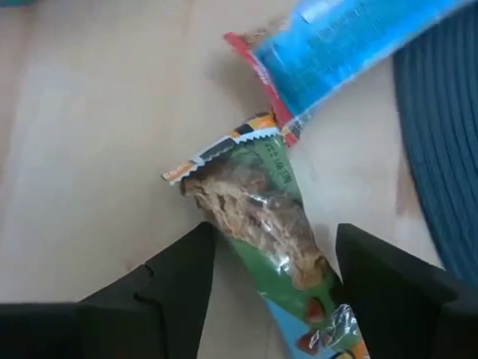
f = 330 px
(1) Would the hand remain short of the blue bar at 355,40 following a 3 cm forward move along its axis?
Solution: No
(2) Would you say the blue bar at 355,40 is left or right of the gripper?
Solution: right
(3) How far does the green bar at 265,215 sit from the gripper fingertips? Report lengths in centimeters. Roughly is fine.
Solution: 2
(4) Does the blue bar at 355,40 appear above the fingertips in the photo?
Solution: Yes
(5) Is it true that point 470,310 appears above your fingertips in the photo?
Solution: No
